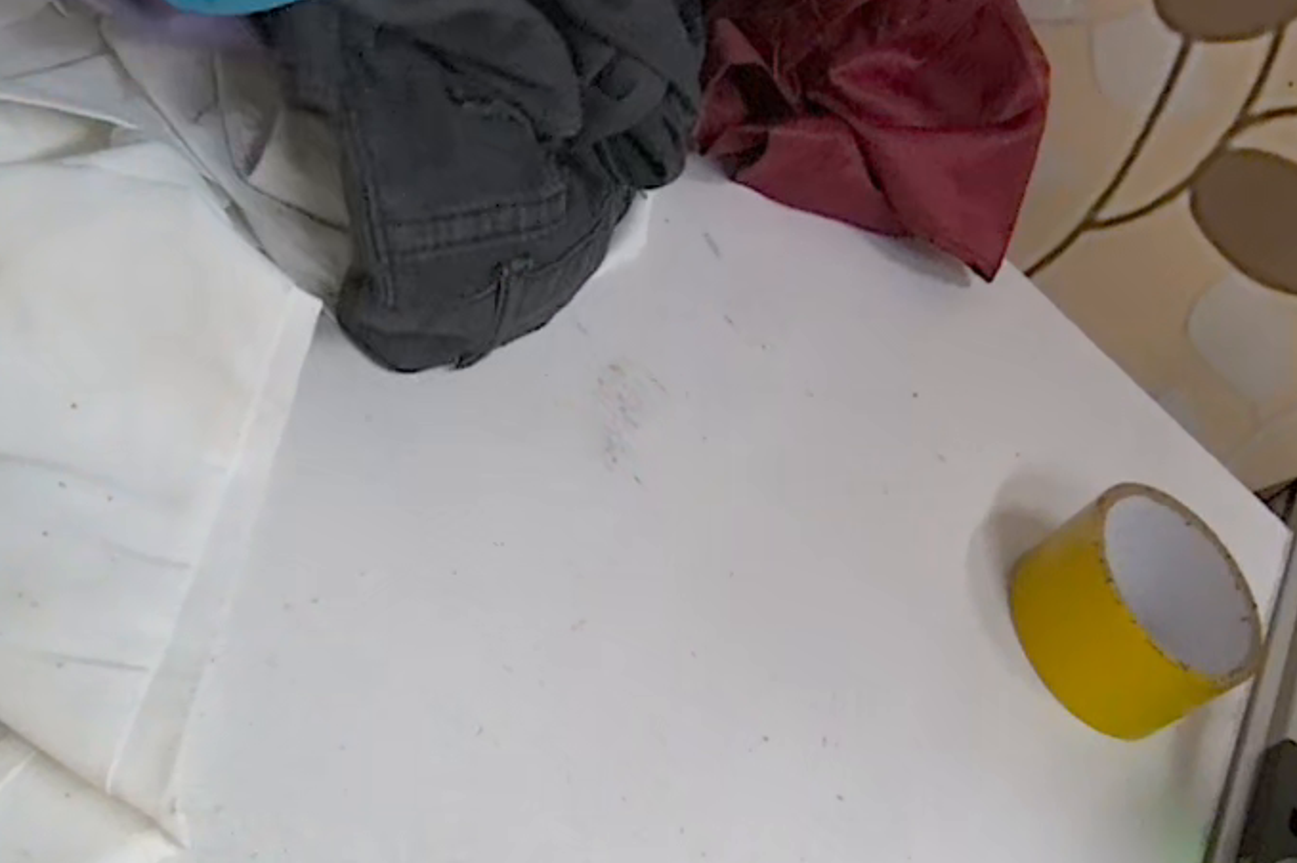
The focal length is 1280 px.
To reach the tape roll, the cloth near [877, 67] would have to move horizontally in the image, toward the right.
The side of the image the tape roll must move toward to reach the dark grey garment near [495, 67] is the left.
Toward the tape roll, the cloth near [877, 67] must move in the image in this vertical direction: down.
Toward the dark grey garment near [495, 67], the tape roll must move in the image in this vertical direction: up.
